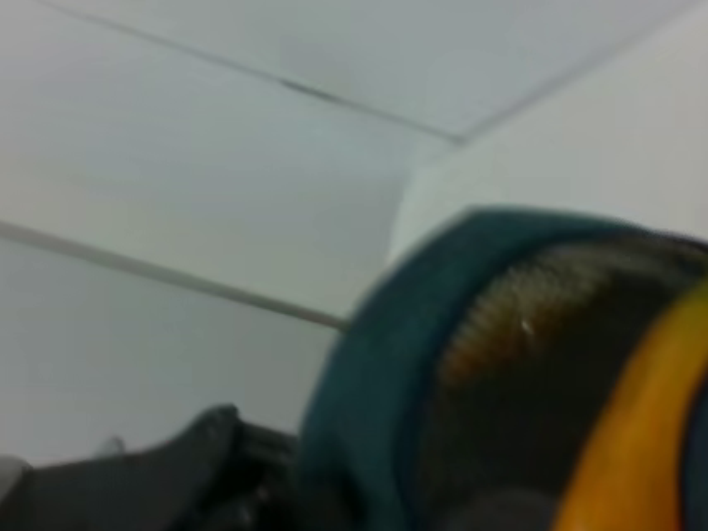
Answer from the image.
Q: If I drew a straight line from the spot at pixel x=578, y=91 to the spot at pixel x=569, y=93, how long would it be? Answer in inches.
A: Around 0.3 in
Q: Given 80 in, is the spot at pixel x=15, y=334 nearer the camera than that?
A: Yes
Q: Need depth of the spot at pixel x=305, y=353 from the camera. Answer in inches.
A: Around 51.8 in
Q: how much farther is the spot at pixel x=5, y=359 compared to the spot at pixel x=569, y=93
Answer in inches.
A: Around 22.4 in
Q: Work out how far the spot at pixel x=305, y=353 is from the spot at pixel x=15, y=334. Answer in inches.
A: Around 14.5 in
